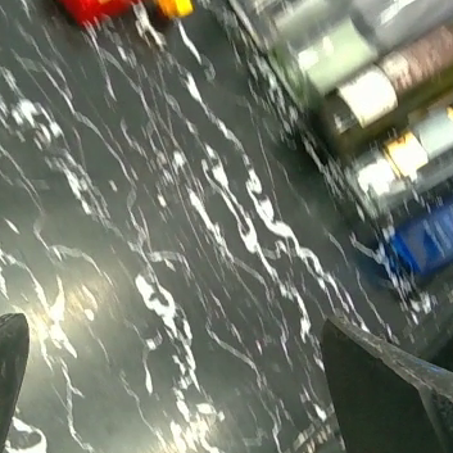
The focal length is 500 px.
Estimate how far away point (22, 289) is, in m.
0.393
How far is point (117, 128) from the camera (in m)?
0.490
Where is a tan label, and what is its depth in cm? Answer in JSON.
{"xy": [411, 66], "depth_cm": 52.7}
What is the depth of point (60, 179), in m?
0.443
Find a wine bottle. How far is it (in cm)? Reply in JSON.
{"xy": [376, 104], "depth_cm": 53.7}
